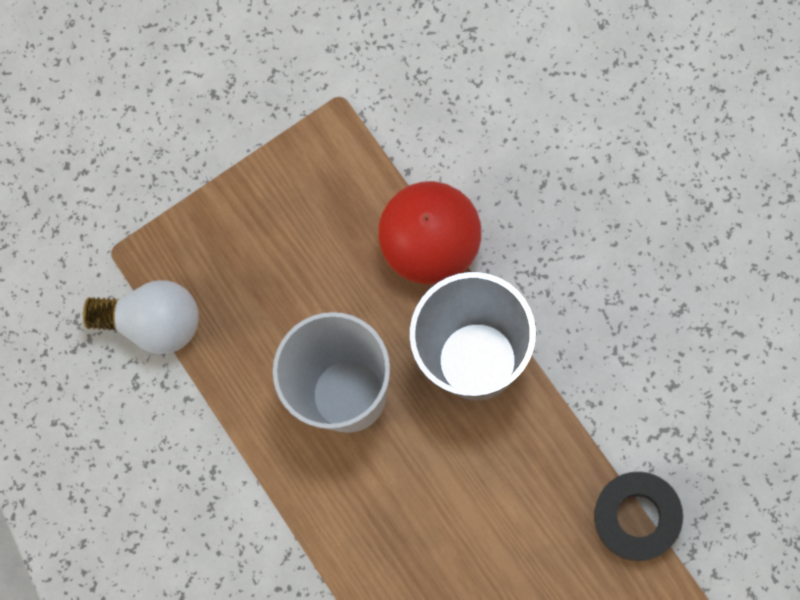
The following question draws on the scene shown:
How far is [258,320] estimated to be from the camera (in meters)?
1.21

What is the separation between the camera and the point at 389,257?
45.83 inches

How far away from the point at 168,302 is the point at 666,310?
0.38 metres

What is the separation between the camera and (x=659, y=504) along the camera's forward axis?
1.14 metres

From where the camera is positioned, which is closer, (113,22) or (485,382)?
(485,382)

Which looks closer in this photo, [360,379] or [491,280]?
[491,280]

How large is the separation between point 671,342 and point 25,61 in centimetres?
58.2

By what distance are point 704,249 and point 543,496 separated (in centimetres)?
23.1

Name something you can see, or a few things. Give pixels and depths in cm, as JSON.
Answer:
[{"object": "cup", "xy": [332, 372], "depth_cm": 119.5}]

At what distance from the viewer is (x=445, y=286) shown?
3.624ft

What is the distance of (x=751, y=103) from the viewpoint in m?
1.22

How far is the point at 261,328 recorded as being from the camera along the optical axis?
1212mm

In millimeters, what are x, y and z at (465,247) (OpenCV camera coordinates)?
(49, -40, 1153)

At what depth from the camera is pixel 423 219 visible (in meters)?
1.15

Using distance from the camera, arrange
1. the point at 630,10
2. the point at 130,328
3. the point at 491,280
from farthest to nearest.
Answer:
the point at 630,10 → the point at 130,328 → the point at 491,280

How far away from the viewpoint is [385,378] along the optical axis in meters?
1.08

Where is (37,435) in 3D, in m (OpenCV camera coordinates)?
(-0.286, 0.107, 1.210)

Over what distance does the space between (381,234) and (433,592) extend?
0.27 m
